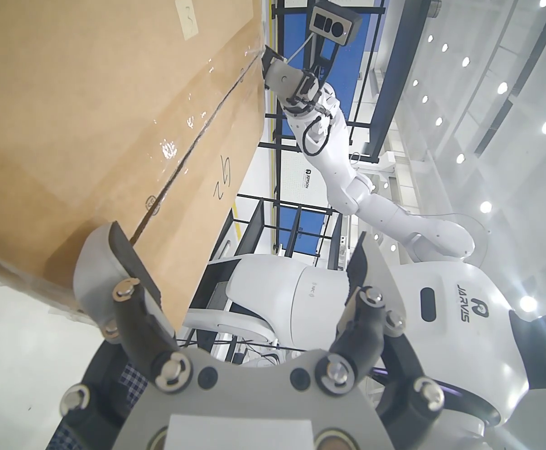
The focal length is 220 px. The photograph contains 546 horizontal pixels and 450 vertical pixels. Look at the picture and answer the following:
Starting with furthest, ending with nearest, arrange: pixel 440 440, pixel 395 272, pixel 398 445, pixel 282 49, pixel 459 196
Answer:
pixel 459 196 > pixel 282 49 > pixel 395 272 > pixel 440 440 > pixel 398 445

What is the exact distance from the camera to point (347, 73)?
100.24 inches

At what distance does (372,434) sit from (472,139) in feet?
18.086

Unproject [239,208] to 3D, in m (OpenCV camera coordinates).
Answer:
(-0.382, -0.180, 2.423)

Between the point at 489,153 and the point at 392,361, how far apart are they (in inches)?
204.05

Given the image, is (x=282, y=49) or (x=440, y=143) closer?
(x=282, y=49)

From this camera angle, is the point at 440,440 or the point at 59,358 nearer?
the point at 59,358

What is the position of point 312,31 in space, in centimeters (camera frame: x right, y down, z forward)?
(5.9, -28.5, 31.0)

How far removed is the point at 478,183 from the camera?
12.625ft

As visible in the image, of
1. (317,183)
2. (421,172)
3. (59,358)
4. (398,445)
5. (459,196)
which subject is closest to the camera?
(398,445)

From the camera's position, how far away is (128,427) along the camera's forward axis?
0.044 metres

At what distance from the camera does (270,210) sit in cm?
367.9

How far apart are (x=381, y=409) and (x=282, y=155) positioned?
349.1 cm

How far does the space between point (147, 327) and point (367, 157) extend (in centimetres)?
111.1

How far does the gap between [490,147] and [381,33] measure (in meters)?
2.892

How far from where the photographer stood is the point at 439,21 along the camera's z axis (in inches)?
165.57

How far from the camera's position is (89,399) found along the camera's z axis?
5.2cm

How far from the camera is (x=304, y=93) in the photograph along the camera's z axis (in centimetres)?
30.7

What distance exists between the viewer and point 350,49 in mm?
2381

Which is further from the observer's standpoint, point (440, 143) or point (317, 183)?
point (440, 143)

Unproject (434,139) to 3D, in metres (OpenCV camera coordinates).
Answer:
(3.512, -1.861, 4.792)

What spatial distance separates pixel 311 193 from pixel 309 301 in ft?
11.003

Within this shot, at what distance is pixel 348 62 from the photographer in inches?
97.29
